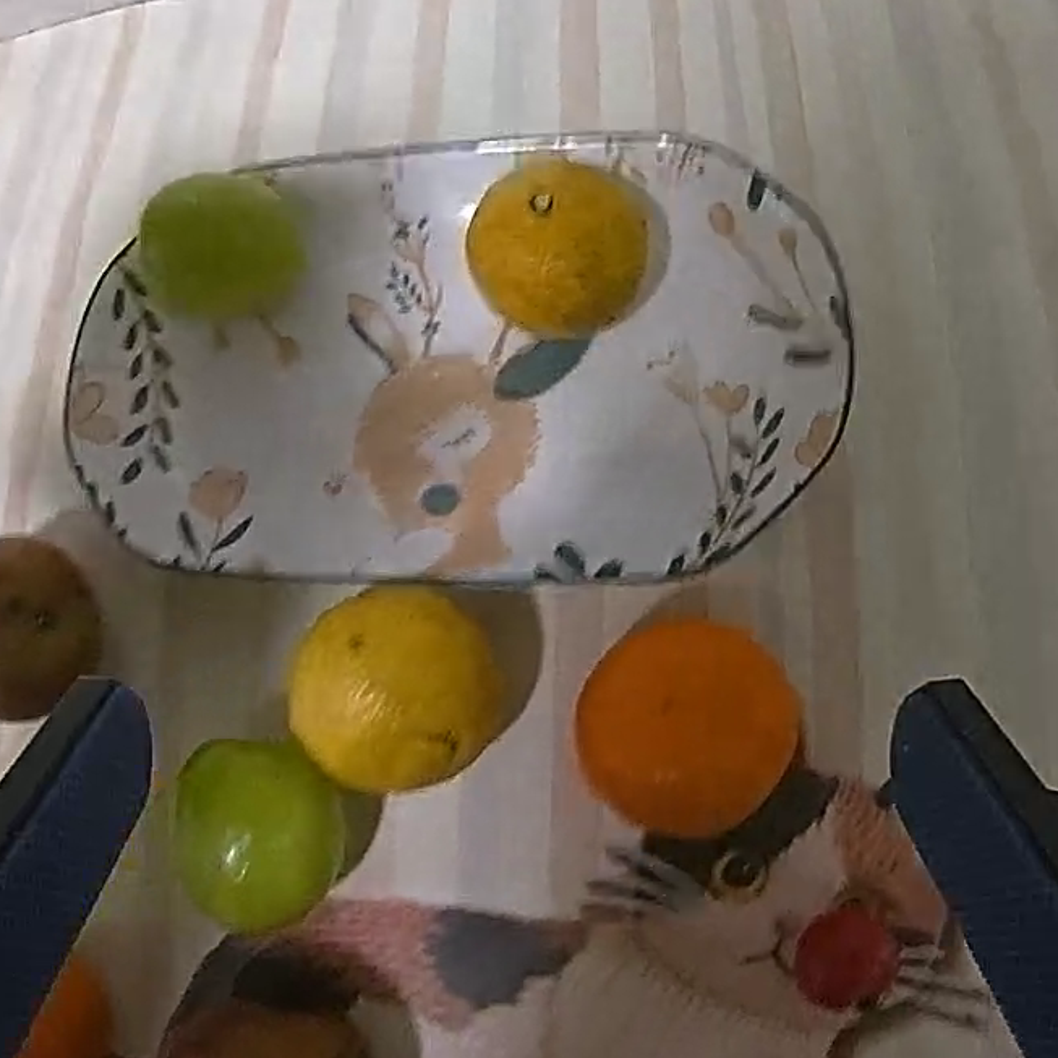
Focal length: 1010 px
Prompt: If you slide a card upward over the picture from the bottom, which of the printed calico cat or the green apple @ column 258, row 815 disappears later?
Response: The green apple

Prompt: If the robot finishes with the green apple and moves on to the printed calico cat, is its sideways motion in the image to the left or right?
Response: Right

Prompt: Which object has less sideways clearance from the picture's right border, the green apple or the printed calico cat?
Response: The printed calico cat

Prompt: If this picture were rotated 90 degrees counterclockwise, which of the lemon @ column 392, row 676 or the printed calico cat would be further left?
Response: The lemon

